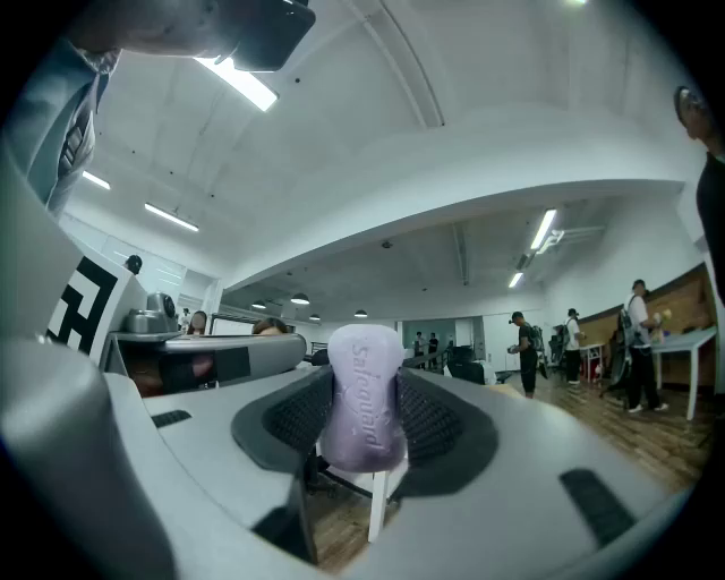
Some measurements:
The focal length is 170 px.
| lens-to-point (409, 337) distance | 18 ft |
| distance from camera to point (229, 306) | 18 ft |
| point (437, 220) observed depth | 4 ft |
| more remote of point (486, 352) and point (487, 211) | point (486, 352) |
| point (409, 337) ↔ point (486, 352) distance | 8 ft |
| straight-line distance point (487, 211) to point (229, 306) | 24 ft |
